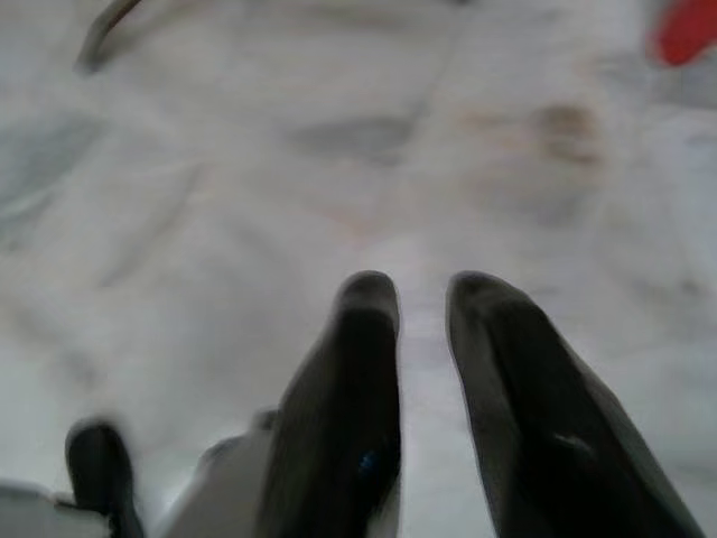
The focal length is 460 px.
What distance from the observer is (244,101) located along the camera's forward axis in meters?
0.777

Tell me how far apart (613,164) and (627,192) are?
0.167 feet

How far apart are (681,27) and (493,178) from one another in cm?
36.4

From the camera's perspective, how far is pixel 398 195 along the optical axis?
72.2cm

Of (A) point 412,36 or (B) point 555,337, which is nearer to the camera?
(B) point 555,337

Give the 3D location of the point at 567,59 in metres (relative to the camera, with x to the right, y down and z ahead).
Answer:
(0.344, -0.341, 0.753)

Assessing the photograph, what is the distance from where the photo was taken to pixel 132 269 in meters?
0.709

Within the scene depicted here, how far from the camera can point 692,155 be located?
73.3 cm

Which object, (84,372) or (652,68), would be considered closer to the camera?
(84,372)

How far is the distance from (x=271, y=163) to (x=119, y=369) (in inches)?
15.45

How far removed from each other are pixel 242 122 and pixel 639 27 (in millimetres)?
686

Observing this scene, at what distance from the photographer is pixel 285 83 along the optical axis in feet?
2.554

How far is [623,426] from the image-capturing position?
0.061m

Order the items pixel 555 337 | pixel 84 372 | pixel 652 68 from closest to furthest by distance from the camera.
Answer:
pixel 555 337 → pixel 84 372 → pixel 652 68

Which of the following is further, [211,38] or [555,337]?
[211,38]

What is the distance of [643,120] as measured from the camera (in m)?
0.739

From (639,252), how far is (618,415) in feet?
2.538

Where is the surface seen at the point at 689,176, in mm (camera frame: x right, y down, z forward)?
(530, -143, 730)

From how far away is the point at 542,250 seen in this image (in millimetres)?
714

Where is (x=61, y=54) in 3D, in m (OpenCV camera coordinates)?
(-0.536, -0.376, 0.804)

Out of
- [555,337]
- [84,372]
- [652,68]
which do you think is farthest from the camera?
[652,68]

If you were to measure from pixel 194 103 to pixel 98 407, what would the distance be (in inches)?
20.04

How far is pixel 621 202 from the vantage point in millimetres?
726
